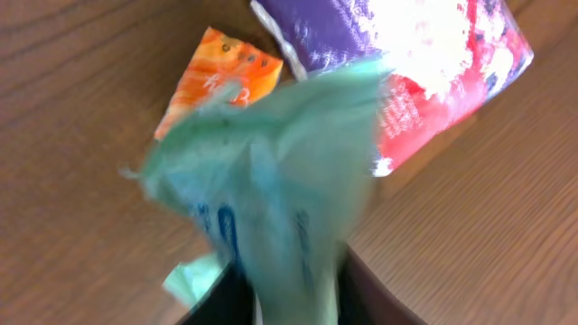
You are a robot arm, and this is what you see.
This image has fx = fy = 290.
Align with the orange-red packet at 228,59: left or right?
left
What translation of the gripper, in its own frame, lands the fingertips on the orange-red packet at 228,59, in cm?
left 3.4 cm, up 5.4 cm and forward 10.7 cm
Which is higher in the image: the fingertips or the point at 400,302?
the fingertips
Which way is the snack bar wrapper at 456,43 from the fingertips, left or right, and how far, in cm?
right 9.2 cm
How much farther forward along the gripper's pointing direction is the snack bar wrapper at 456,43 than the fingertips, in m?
around 0.100 m
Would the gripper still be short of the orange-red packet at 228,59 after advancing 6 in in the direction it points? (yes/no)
no
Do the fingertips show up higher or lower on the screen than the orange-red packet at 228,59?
lower
